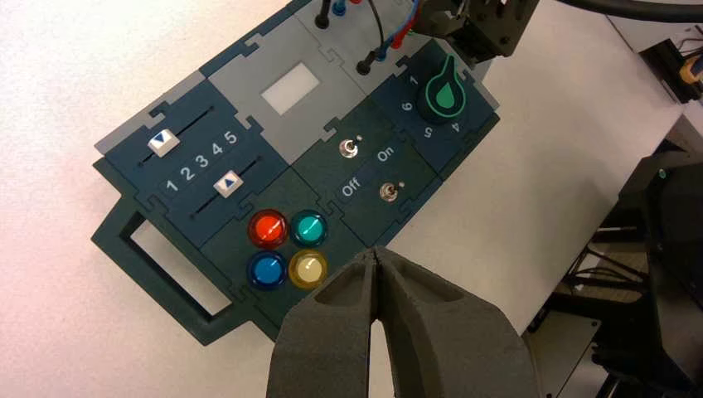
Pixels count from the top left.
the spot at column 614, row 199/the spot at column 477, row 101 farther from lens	spot at column 614, row 199
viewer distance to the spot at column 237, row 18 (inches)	15.4
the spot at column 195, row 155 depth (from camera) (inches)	11.4
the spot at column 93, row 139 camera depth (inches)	13.4
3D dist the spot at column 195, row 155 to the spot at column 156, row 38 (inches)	6.7
